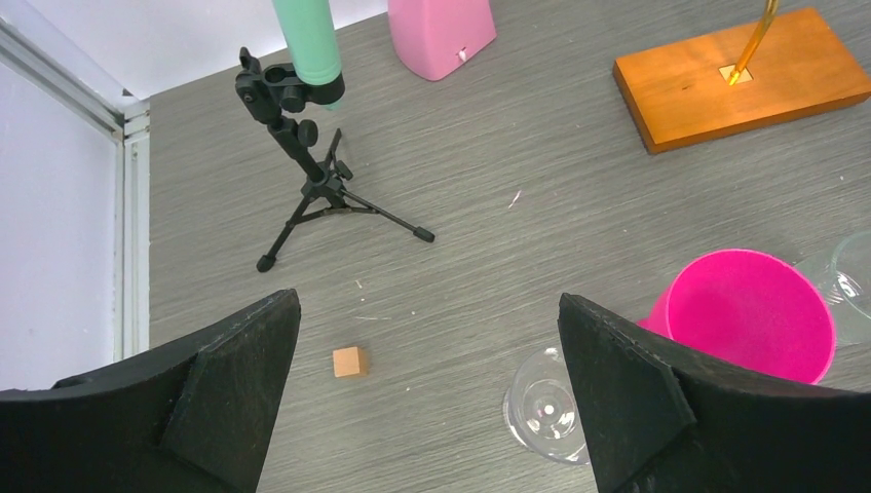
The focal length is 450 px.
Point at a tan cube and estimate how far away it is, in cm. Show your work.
Pixel: (349, 356)
Opposite edges: (334, 363), (367, 360)
Span in the image = √((367 − 334)² + (363 − 360)²) = 33 px
True span ≈ 3.0 cm
Depth = focal length × true span ÷ span in the image = 450 × 3.0 ÷ 33 = 40.9 cm
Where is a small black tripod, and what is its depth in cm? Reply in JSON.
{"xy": [270, 89], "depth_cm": 31.1}
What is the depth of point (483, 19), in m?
0.520
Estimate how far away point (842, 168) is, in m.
0.425
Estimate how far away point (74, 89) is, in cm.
58.0
